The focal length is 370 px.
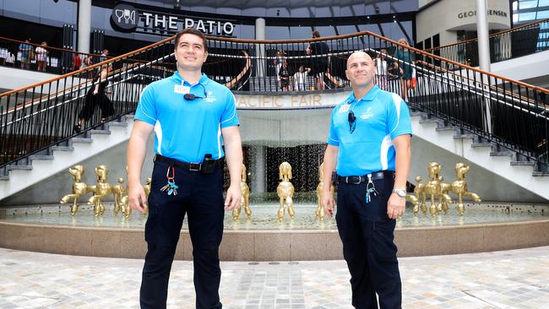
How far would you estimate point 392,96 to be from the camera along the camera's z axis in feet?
7.68

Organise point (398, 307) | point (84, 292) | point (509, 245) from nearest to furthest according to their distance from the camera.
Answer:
point (398, 307)
point (84, 292)
point (509, 245)

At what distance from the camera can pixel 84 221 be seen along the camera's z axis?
18.3 feet

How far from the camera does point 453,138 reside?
712cm

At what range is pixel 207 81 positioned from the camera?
7.45ft

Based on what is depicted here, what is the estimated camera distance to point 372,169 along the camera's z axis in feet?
7.40

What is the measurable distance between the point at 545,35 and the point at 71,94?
14.6 meters

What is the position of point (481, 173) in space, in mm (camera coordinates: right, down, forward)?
(4965, 455, 8922)

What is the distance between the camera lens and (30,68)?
1237 cm

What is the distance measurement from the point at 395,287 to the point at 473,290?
1.47 m

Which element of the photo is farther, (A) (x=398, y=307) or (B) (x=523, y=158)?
(B) (x=523, y=158)

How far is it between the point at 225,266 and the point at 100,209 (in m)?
3.38

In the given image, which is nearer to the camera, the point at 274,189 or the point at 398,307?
the point at 398,307

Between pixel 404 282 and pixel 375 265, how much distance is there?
4.78ft

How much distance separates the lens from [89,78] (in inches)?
369

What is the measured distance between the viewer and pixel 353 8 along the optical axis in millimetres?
20094

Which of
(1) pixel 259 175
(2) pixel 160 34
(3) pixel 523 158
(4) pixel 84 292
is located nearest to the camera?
(4) pixel 84 292

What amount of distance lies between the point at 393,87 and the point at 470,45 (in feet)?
28.9

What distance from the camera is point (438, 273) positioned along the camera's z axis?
363 centimetres

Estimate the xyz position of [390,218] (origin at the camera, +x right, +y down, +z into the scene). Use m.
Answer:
(0.68, 0.37, 2.17)

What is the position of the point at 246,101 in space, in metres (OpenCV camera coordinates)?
(-0.68, -1.28, 9.00)

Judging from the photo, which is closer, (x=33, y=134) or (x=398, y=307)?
(x=398, y=307)

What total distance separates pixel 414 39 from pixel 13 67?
1802 centimetres
